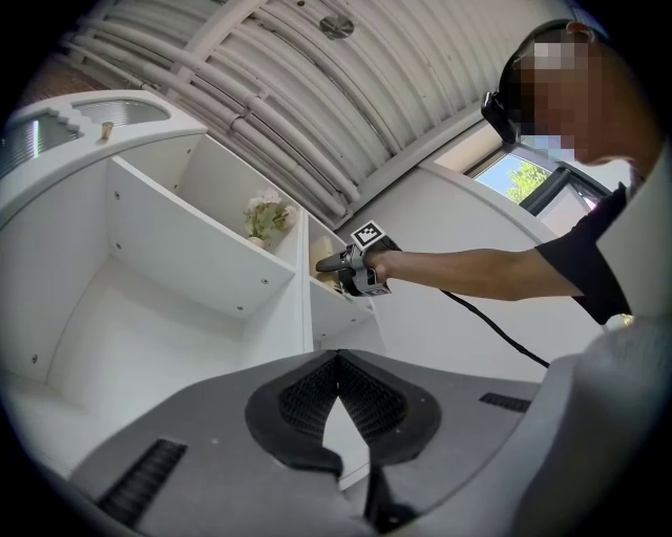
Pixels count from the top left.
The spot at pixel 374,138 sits 47 inches from the camera.
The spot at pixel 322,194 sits 43 inches from the camera.
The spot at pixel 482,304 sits 21 inches from the camera.
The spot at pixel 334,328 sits 20 inches from the camera.
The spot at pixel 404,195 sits 46 inches from the camera.
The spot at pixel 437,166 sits 41 inches from the camera.
